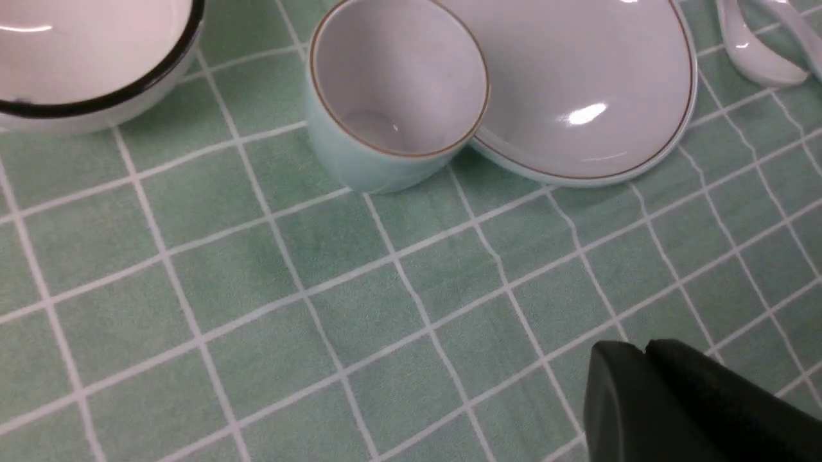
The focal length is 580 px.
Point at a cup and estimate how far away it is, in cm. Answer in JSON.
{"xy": [398, 88], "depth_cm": 28.5}
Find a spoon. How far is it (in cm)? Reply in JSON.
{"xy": [763, 66], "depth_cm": 36.4}
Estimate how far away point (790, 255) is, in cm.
35.0
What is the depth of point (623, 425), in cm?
9.1
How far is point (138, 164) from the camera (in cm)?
26.1
